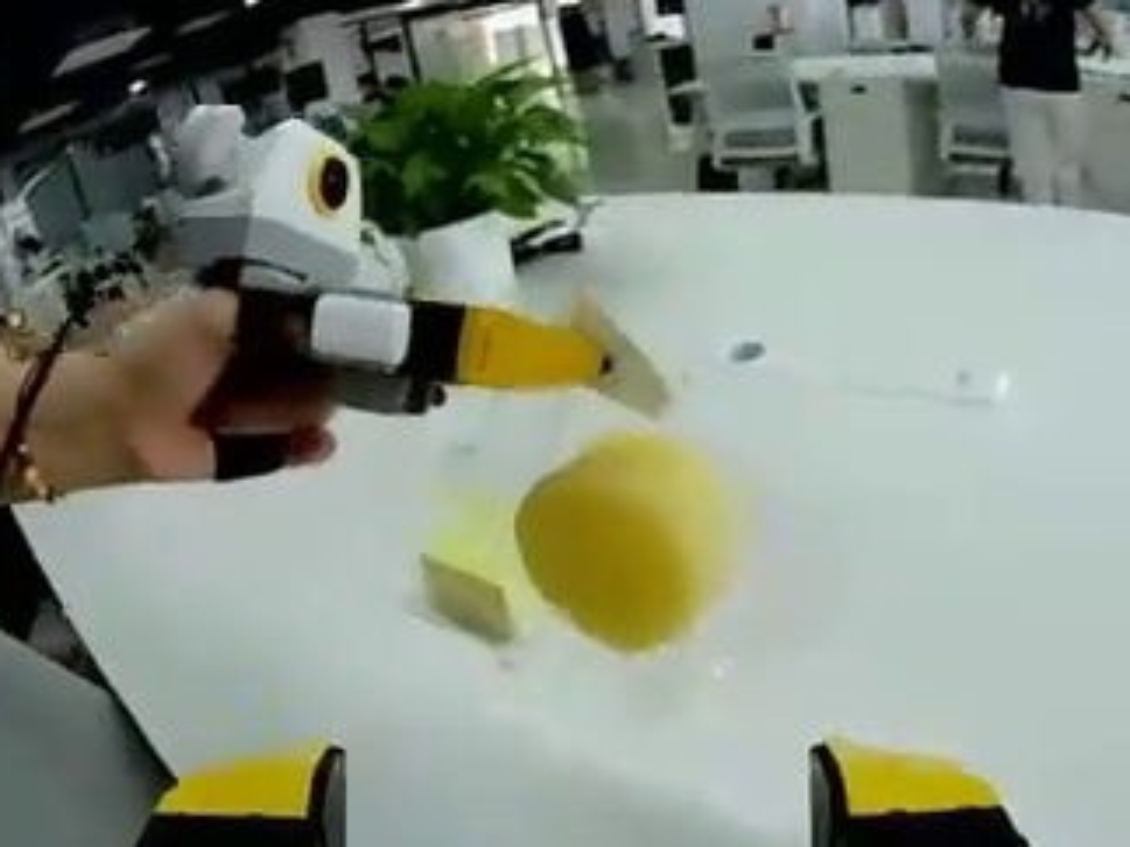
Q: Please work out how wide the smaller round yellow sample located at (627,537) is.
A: 7.4 cm
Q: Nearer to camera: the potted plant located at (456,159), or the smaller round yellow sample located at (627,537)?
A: the smaller round yellow sample
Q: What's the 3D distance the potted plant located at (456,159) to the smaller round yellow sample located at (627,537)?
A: 76.2 cm
